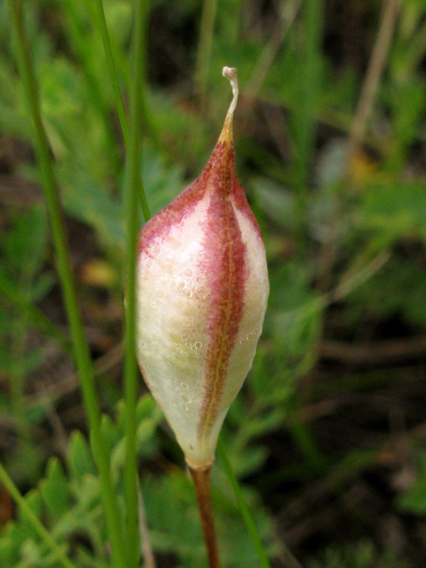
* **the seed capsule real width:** 10 mm.
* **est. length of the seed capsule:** 31 mm.
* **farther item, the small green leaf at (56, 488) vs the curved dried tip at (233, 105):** The small green leaf.
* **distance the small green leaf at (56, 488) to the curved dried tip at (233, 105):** 59 mm.
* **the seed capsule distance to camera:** 77 mm.
